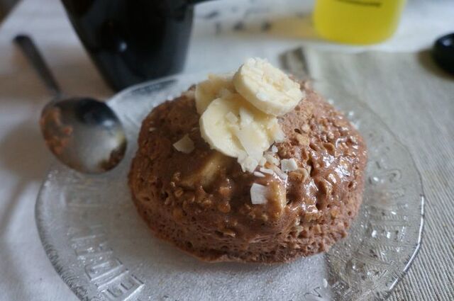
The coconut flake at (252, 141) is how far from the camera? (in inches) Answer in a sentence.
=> The distance between the lens and the coconut flake at (252, 141) is 11.5 inches.
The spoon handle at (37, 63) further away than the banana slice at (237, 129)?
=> yes
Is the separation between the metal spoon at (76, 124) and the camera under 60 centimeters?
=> yes
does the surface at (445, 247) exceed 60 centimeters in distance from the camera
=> no
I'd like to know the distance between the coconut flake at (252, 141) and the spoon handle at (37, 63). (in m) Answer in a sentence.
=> From the coconut flake at (252, 141) to the spoon handle at (37, 63) it is 0.196 meters.
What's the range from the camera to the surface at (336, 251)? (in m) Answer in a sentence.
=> Looking through the camera, the surface at (336, 251) is about 0.313 meters away.
